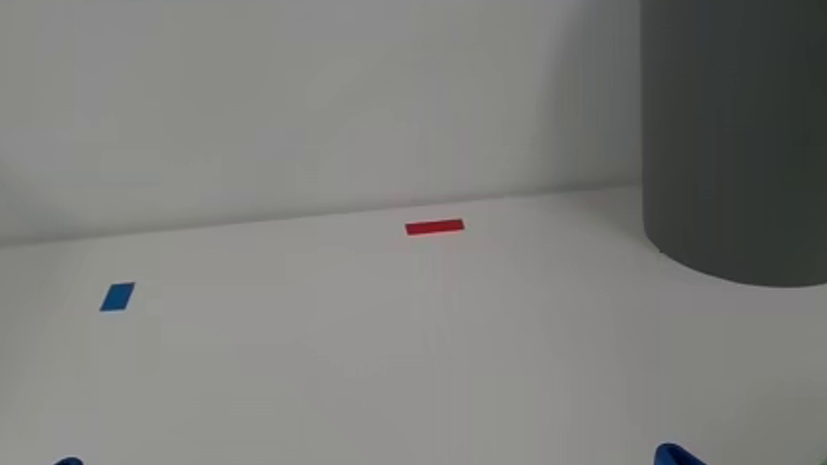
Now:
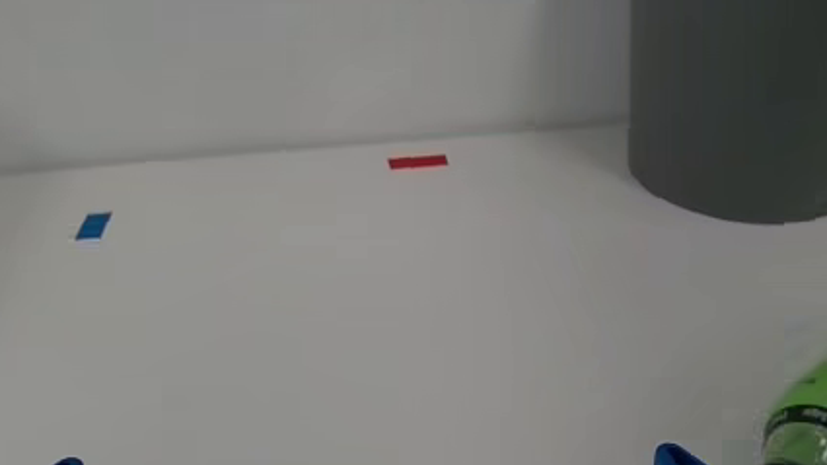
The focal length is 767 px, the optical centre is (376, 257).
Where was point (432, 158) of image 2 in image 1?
[449, 222]
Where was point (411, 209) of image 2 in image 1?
[429, 275]
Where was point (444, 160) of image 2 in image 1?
[461, 224]
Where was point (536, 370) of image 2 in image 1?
[558, 445]
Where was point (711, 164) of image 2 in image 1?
[726, 230]
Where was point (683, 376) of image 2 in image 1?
[707, 450]
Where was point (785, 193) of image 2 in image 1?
[801, 258]
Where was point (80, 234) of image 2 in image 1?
[105, 305]
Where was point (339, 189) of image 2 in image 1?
[357, 256]
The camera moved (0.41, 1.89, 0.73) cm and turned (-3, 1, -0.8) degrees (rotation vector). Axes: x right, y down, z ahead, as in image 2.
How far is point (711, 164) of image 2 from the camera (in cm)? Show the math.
In image 1: (726, 230)
Lens distortion: small
Corrected for the turn = (726, 230) rotated by (3, -1, 0.8) degrees = (712, 195)
Disparity in y = 195 − 164 = 31 px
Pixels from centre = 195 − 257 = -62 px
Depth = (focal length × move down − pixels from centre × move ahead) ÷ disparity = (767 × 1.89 − (-62) × 0.73) ÷ 31 = (1449.63 − (-45.26)) ÷ 31 = 1494.89 ÷ 31 = 48.2 cm
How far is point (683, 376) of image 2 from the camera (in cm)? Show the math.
In image 1: (707, 450)
Lens distortion: small
Corrected for the turn = (707, 450) rotated by (3, -1, 0.8) degrees = (685, 411)
Disparity in y = 411 − 376 = 35 px
Pixels from centre = 411 − 257 = 154 px
Depth = (focal length × move down − pixels from centre × move ahead) ÷ disparity = (767 × 1.89 − 154 × 0.73) ÷ 35 = (1449.63 − 112.42) ÷ 35 = 1337.21 ÷ 35 = 38.2 cm
